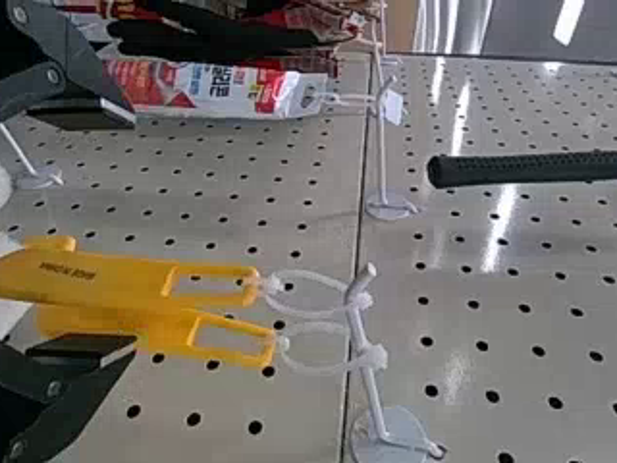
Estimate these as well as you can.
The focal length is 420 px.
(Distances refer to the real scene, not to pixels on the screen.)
Prompt: Quick check: how far is the spot at pixel (322, 421) from the spot at pixel (571, 402)?
Response: That's roughly 121 mm.

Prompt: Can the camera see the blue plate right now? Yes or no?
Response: No

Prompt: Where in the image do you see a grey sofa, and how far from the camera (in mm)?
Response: I don't see any grey sofa in this image.

Prompt: Would you say the spot at pixel (419, 80) is behind the spot at pixel (604, 346), depth-wise, from the camera's view? Yes or no?
Response: Yes

Prompt: Give a pixel on a yellow handle, and its distance along the optical axis in mm.
Response: (112, 298), 140 mm

